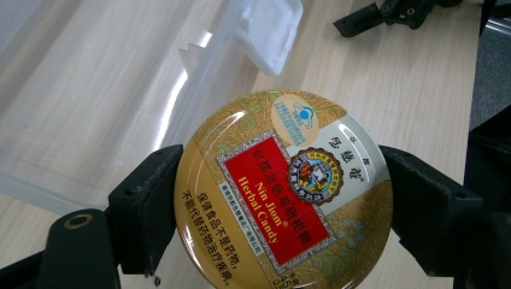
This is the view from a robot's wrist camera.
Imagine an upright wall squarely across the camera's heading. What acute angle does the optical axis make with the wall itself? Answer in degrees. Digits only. 16
